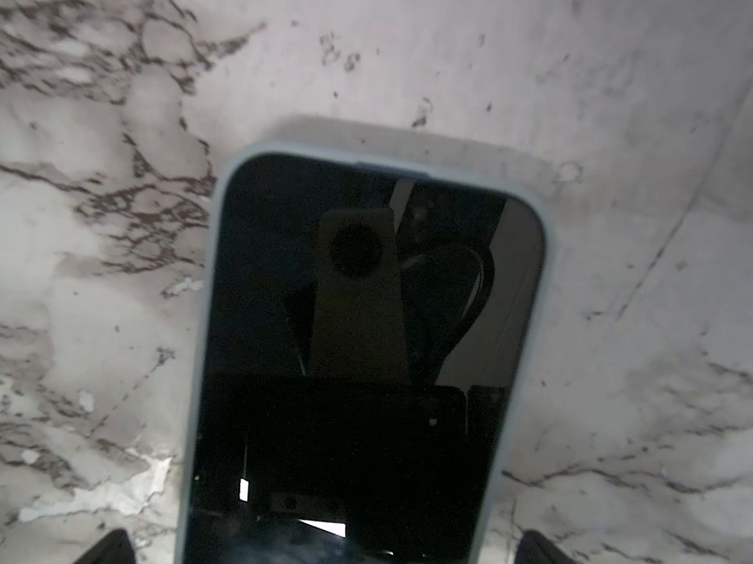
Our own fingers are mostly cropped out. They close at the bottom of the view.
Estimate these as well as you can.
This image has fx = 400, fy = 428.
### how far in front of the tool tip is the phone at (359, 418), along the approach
1.6 centimetres

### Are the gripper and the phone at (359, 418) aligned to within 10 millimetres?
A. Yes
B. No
B. No

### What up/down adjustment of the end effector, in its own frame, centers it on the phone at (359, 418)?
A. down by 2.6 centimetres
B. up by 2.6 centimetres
B. up by 2.6 centimetres

